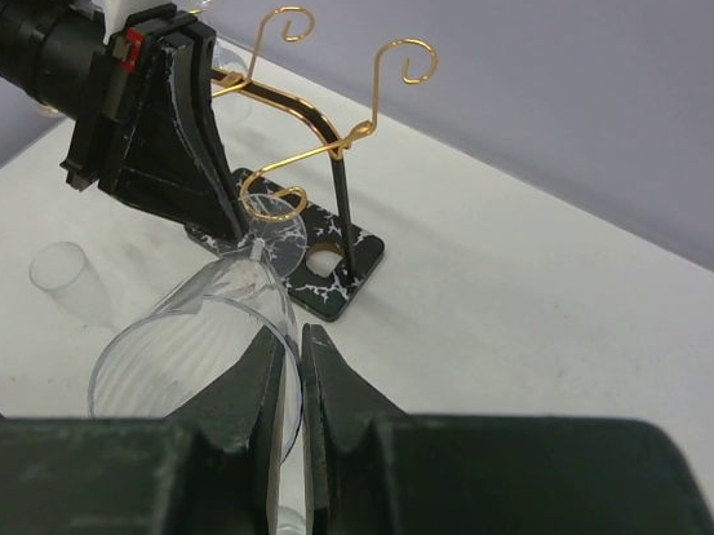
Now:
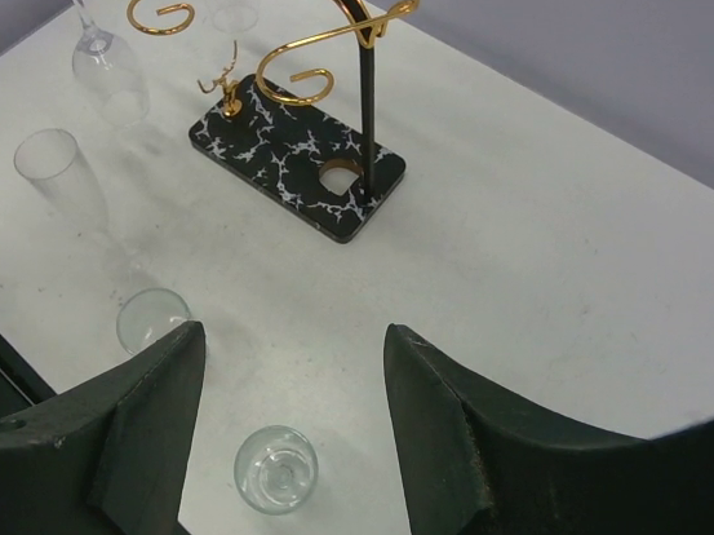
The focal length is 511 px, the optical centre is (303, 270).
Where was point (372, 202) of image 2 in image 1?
[355, 281]
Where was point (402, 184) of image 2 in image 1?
[382, 263]
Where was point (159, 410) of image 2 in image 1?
on the gripper
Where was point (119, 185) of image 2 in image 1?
[121, 277]
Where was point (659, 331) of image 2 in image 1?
[630, 389]
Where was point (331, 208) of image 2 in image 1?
[317, 290]
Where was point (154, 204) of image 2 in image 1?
[154, 294]
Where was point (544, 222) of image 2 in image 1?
[515, 291]
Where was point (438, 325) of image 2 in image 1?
[423, 395]
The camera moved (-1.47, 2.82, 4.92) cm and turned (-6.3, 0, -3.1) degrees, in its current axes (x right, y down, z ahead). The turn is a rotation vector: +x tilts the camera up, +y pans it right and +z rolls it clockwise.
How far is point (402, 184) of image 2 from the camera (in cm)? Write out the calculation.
In image 1: (382, 263)
Lens distortion: small
With the camera's turn undone = (382, 263) rotated by (6.3, 0, 3.1) degrees = (384, 211)
Disparity in y = 211 - 184 = 27 px
Pixels from centre = 211 - 270 = -59 px
Depth = (focal length * move down - pixels from centre * move ahead) / disparity = (511 * 2.82 - (-59) * 4.92) / 27 = (1441.02 - (-290.28)) / 27 = 1731.3 / 27 = 64.1 cm
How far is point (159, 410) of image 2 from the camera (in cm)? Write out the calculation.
In image 1: it moves with the camera, so can't triangulate
Depth by eye: about 10.2 cm
